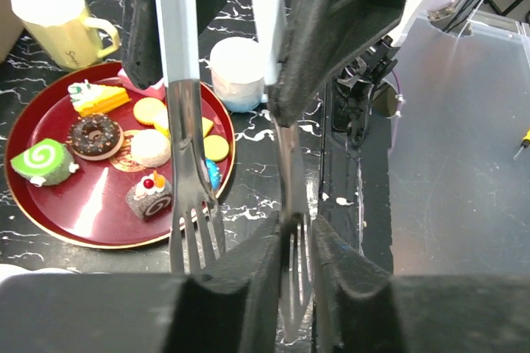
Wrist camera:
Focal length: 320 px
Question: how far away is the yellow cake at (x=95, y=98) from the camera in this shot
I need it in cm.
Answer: 46.1 cm

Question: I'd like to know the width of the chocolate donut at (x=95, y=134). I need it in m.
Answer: 0.066 m

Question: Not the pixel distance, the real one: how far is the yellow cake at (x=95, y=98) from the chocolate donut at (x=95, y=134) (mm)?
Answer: 52 mm

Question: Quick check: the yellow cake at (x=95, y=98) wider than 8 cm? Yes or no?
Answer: no

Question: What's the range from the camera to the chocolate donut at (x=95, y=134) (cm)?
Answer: 45.9 cm

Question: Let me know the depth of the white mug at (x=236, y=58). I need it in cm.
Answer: 47.6 cm

